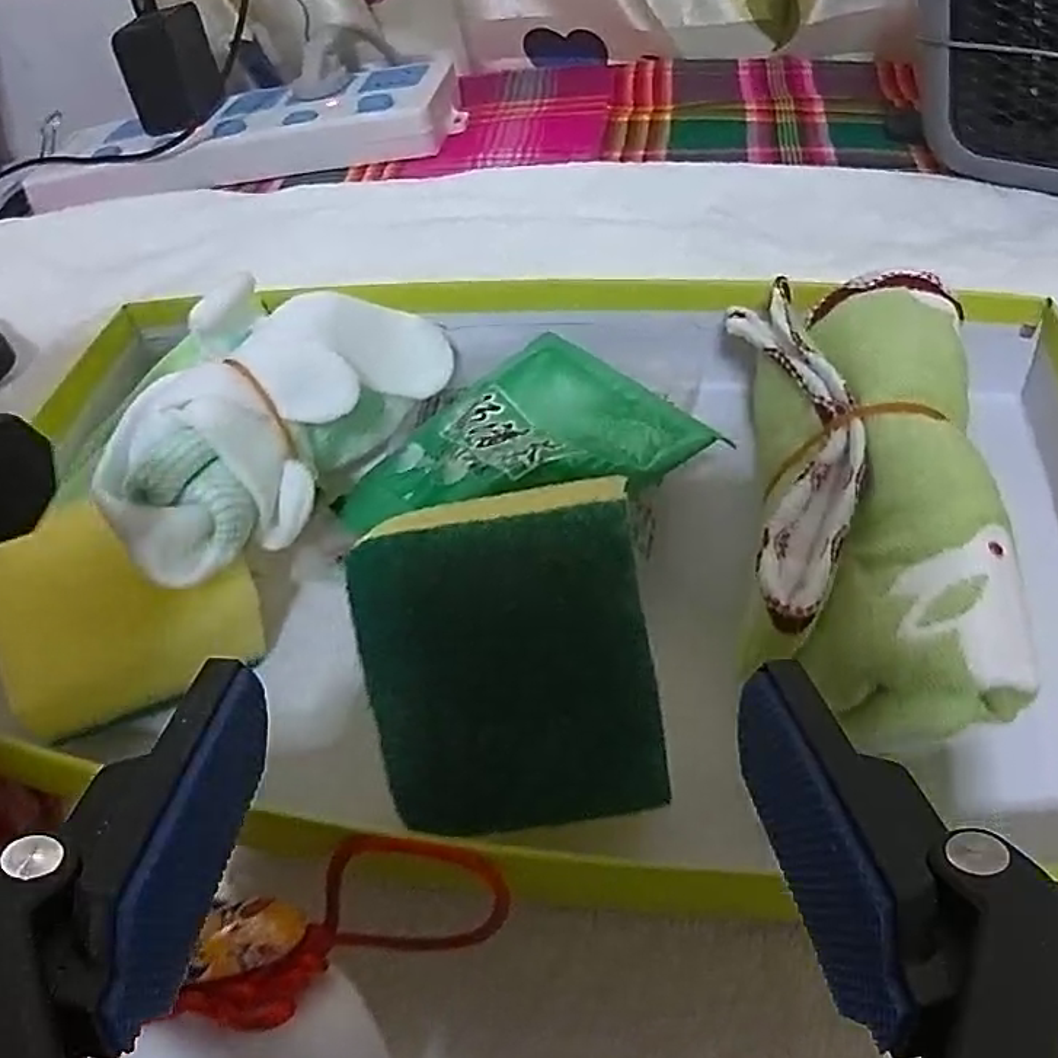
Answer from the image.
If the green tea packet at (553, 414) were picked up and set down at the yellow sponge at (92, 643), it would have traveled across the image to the left.
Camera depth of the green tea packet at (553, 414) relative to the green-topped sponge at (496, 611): farther.
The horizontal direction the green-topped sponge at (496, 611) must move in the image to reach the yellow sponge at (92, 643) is left.
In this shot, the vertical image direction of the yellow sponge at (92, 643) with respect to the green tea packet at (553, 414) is down.
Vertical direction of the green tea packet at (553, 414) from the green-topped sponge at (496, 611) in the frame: up
